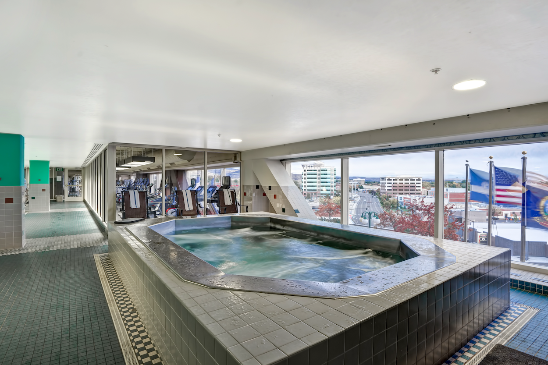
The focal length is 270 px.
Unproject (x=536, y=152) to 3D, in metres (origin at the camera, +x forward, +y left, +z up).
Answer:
(3.52, -3.36, 0.38)

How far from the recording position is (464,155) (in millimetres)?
4216

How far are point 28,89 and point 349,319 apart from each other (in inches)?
122

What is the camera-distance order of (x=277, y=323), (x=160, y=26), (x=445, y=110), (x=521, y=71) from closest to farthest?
(x=277, y=323) < (x=160, y=26) < (x=521, y=71) < (x=445, y=110)

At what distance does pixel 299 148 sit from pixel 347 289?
475cm

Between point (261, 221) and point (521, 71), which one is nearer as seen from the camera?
point (521, 71)

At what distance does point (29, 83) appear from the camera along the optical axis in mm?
2243

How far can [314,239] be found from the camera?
3917 mm

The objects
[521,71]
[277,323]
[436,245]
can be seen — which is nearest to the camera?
[277,323]

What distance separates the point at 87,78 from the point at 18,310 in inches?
80.8

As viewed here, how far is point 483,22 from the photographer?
1.39 metres

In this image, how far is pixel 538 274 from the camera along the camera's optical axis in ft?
10.8

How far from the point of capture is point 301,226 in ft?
13.7

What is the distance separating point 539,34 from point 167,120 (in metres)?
3.77

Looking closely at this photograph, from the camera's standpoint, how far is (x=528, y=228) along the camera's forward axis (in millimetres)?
3653

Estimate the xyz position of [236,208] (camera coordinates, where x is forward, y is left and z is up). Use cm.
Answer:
(670, 91, -63)

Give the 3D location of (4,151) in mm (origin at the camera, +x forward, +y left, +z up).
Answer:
(4580, 4558, 526)

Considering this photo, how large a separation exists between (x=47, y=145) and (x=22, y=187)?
2.10 metres

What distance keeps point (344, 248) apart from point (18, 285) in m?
3.65

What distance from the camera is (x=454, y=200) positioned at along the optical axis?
4.31 metres

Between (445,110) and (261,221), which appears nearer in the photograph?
(445,110)

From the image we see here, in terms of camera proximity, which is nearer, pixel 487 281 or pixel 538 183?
pixel 487 281

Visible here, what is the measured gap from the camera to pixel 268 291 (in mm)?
1471
